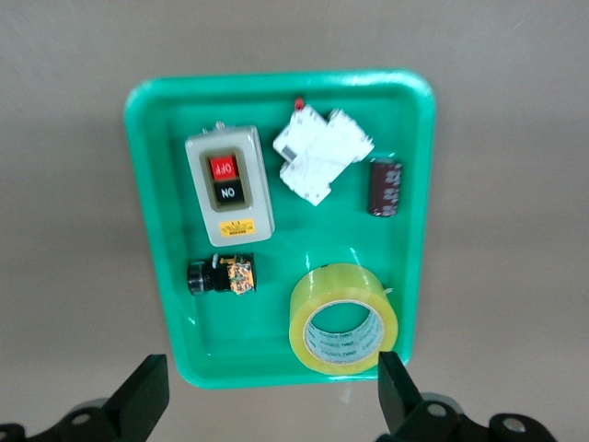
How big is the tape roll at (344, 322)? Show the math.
Actual span ≈ 11.8 cm
Opposite edges: (343, 264), (343, 374)
Span in pixels = 374 − 264 = 110 px
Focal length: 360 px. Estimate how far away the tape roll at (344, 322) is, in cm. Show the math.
Depth = focal length × actual span ÷ span in pixels = 360 × 11.8 ÷ 110 = 38.6 cm
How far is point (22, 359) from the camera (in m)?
0.421
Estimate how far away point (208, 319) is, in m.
0.406
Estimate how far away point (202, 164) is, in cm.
28.9
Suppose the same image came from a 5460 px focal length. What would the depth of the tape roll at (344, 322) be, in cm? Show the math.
Depth = focal length × actual span ÷ span in pixels = 5460 × 11.8 ÷ 110 = 585.7 cm
